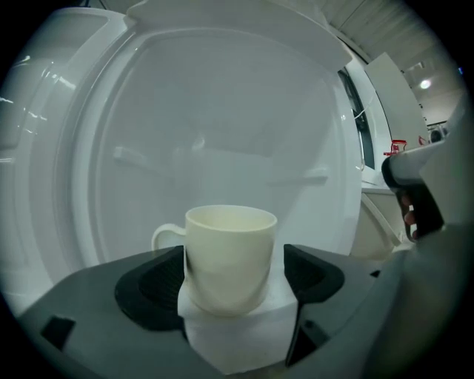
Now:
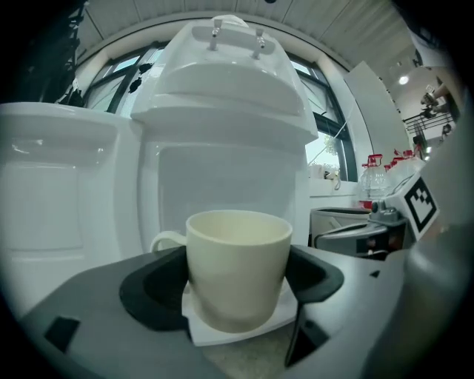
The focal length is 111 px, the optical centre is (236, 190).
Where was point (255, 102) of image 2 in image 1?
out of view
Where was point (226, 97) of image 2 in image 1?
out of view
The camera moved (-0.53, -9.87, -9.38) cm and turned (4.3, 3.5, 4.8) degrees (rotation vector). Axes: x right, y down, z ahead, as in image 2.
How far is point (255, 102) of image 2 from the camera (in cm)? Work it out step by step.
Match in image 1: out of view, so can't triangulate
Depth by eye ≈ 12.1 cm
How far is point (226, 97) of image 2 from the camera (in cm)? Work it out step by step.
Match in image 1: out of view, so can't triangulate
Depth by eye ≈ 11.1 cm
